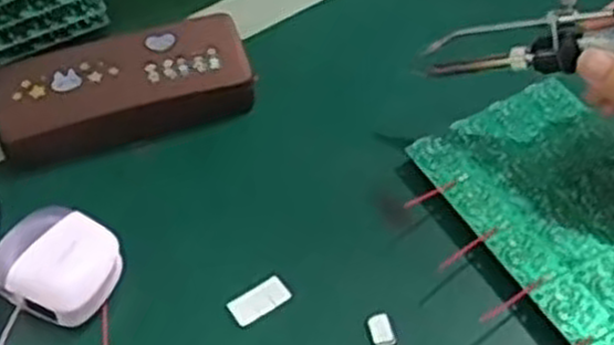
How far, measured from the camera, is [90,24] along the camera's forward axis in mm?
563

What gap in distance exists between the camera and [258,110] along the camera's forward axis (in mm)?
516

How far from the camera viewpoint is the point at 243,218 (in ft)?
1.555

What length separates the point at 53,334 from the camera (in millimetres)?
429

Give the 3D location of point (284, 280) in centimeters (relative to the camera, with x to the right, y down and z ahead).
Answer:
(-1.2, 5.7, 44.9)

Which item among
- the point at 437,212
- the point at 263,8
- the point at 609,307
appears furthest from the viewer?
the point at 263,8

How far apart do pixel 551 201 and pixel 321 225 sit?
12.1cm

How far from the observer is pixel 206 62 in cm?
50.2

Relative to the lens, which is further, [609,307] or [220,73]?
[220,73]

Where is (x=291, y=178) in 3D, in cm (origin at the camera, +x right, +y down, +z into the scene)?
(-1.0, 0.3, 49.2)

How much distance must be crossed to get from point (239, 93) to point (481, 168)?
146mm

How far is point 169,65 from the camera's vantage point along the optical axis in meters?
0.501

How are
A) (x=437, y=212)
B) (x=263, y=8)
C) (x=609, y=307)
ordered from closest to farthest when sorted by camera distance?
(x=609, y=307)
(x=437, y=212)
(x=263, y=8)

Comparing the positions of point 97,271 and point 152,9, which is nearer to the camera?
point 97,271

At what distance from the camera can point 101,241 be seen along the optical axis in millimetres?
440

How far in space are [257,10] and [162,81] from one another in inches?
4.23

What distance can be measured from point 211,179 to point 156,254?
0.190ft

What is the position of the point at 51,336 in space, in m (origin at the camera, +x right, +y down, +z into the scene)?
(-0.132, 0.085, 0.429)

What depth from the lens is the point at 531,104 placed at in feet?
1.632

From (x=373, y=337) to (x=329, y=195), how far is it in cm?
9.3

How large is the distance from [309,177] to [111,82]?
0.129 m

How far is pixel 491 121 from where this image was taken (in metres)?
0.491
